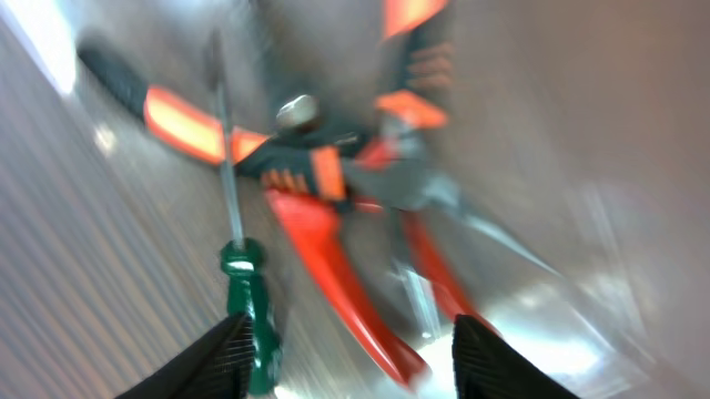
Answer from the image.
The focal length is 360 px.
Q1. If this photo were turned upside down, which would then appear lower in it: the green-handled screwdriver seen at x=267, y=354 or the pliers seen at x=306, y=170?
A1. The pliers.

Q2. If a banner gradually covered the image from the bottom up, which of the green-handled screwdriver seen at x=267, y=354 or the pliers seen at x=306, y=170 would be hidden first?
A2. The green-handled screwdriver.

